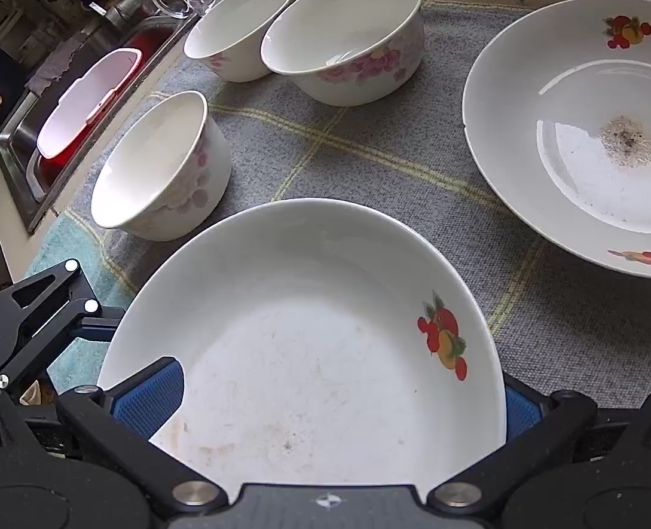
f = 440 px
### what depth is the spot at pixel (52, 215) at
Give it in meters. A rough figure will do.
around 0.44 meters

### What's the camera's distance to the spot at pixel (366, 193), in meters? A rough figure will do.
around 0.25 meters

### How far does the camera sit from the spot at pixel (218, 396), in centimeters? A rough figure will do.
around 17 centimeters

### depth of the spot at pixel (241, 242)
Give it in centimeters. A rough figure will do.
around 17 centimeters

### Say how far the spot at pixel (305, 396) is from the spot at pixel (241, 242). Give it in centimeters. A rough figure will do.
around 6 centimeters

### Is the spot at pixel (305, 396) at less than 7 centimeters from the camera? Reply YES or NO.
NO

